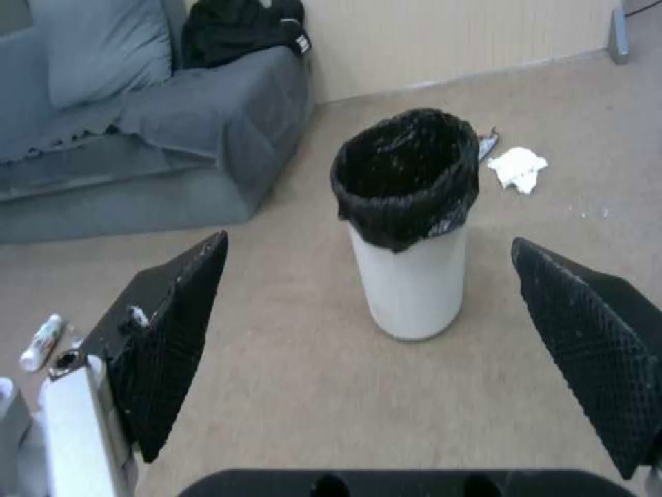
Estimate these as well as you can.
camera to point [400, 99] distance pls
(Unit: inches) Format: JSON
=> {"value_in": 57.9}
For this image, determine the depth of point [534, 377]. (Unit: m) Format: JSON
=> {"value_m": 0.550}
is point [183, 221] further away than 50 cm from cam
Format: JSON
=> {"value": true}
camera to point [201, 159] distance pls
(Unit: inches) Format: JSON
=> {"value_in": 40.0}
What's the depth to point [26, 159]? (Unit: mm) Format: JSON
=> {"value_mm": 1191}
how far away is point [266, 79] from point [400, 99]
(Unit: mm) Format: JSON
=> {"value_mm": 623}
